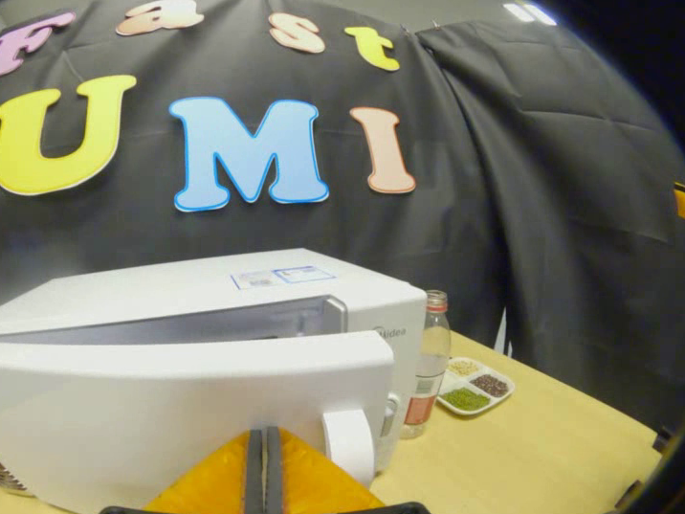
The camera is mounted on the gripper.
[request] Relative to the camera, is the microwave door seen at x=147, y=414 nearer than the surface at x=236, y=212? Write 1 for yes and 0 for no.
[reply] 1
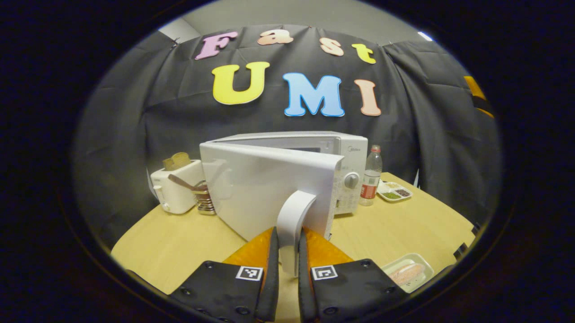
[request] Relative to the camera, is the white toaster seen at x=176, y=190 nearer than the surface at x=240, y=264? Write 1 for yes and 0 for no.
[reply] 0
